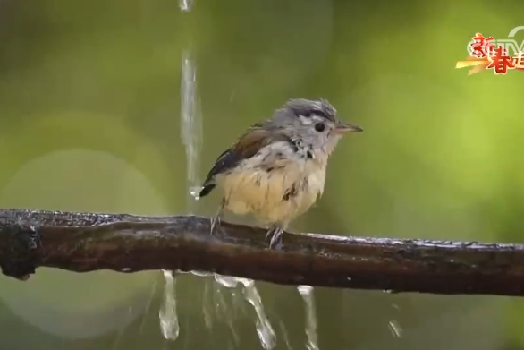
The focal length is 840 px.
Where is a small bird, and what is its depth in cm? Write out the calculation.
Position in the image: (277, 165)
Opposite edges: (213, 231), (334, 109)
Size in pixels = √((334 - 213)² + (231 - 109)²) = 172 px
Physical size ≈ 8.0 cm
Distance from the camera = focal length · physical size / size in pixels = 840 · 8.0 / 172 = 39.1 cm
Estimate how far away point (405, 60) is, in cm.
45.0
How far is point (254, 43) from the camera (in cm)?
45.3
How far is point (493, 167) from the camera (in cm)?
44.4
